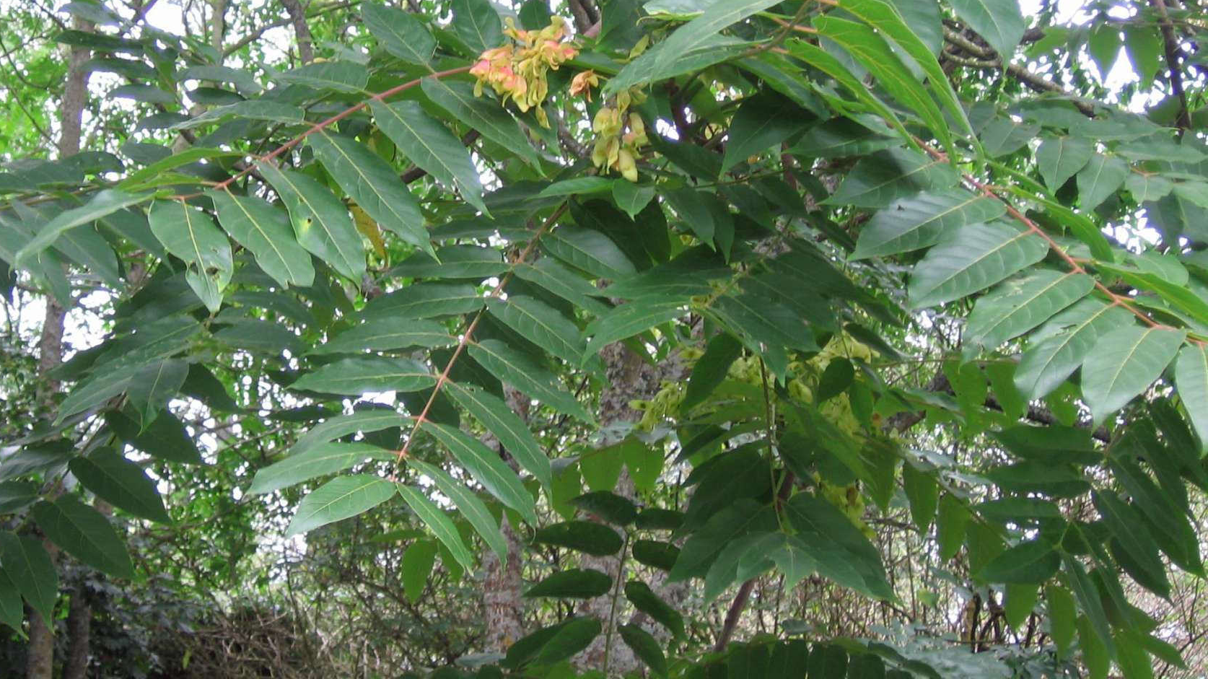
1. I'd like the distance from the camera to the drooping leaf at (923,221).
1.111 m
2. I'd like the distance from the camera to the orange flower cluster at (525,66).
1.200 m
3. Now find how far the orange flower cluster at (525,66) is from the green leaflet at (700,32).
0.251 m
